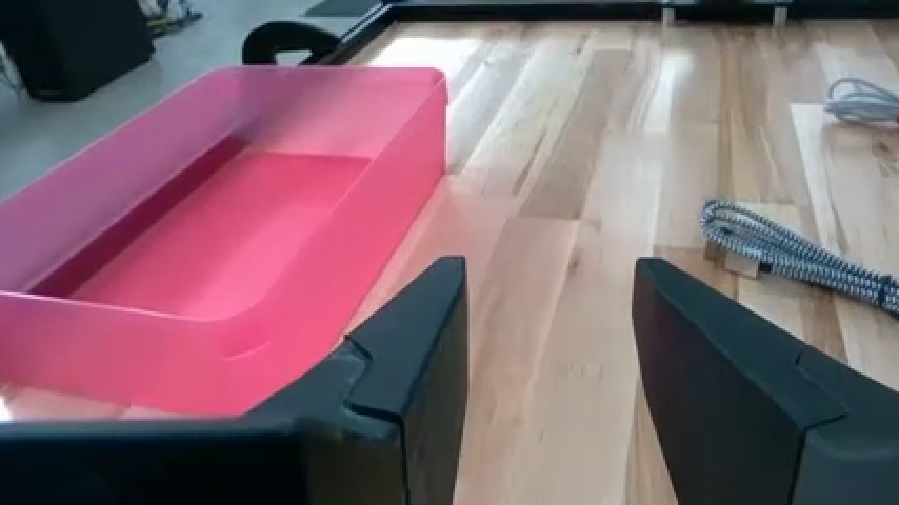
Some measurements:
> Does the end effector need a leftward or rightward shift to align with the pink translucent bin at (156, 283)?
left
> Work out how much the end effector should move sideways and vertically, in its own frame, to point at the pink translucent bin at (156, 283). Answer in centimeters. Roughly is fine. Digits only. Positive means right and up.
-21, -13
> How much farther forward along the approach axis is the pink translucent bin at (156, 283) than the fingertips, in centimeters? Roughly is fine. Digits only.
24
